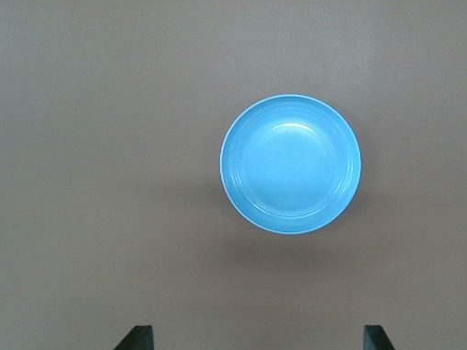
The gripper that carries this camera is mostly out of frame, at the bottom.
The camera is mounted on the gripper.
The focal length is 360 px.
What horizontal-and-vertical displacement aligns the gripper with the blue plate near x=290, y=164? A rough figure will do. Write numbers in words.
Two centimetres to the right / eight centimetres up.

How far forward, along the gripper's axis, is the blue plate near x=290, y=164 from the tips of the jaws? A rough figure will do. Write numbers in words.
Thirty-six centimetres.

